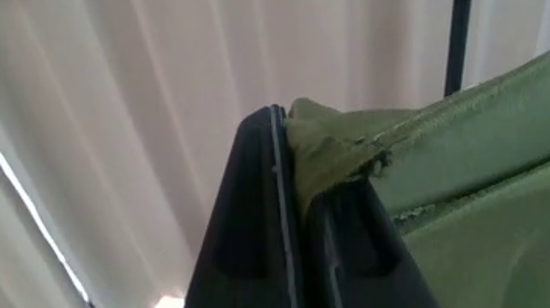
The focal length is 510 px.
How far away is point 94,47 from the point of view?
735 millimetres

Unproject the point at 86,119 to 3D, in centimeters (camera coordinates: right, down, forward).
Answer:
(-30.7, -5.7, 81.4)

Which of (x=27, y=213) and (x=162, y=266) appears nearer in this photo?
(x=27, y=213)

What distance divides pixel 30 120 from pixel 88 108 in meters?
0.09

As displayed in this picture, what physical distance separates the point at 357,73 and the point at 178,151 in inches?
15.08

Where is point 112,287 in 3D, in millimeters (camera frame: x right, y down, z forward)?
(-335, 275, 1036)

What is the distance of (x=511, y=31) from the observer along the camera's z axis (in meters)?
1.19

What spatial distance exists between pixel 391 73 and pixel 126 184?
1.894 feet

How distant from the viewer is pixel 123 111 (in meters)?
0.81

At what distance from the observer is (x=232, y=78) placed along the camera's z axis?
2.900ft

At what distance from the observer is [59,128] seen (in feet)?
2.63

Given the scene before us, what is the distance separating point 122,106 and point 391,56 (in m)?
0.55

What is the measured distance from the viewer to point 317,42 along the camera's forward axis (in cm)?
93.7

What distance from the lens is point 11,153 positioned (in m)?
0.77

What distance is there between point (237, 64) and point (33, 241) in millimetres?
474

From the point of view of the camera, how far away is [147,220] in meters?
0.98

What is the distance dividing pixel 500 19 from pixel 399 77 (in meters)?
0.28

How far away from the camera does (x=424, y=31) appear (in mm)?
1042

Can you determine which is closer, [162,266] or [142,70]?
[142,70]

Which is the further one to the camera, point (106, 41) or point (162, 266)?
point (162, 266)

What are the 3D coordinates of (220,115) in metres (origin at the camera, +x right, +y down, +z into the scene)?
(-0.101, -0.069, 0.926)
